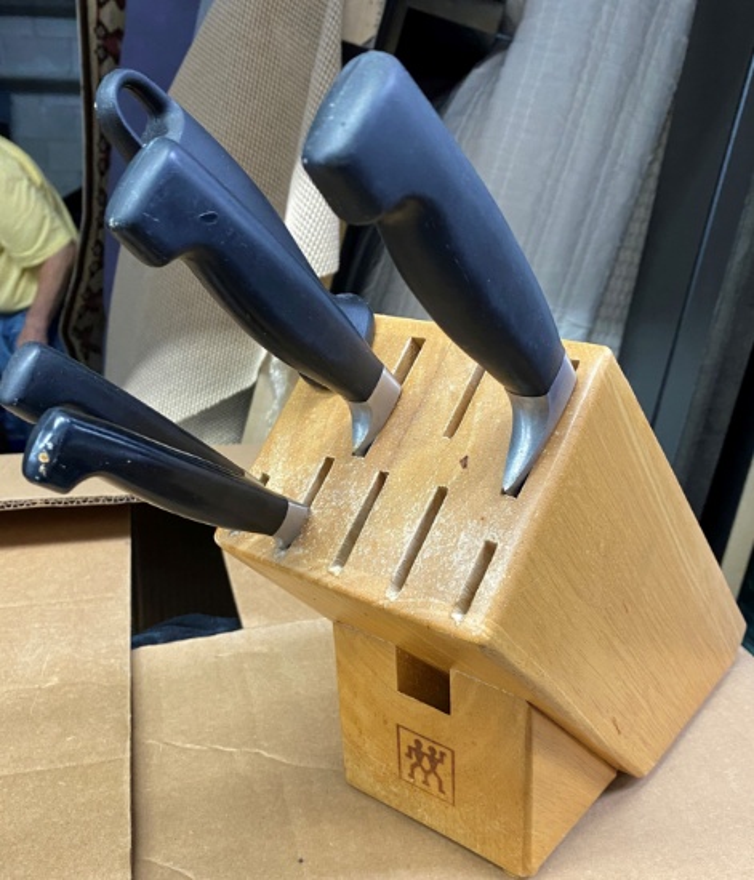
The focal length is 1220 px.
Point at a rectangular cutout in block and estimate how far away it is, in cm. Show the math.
Location: (417, 543)
Endpoints: (389, 597), (444, 487)
Apparent size = √((444 - 389)² + (597 - 487)²) = 123 px
Real size ≈ 3.2 cm
Depth = focal length · real size / apparent size = 1220 · 3.2 / 123 = 31.7 cm
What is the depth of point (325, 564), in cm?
32.6
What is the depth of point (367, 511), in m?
0.329
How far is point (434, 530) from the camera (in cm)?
31.5
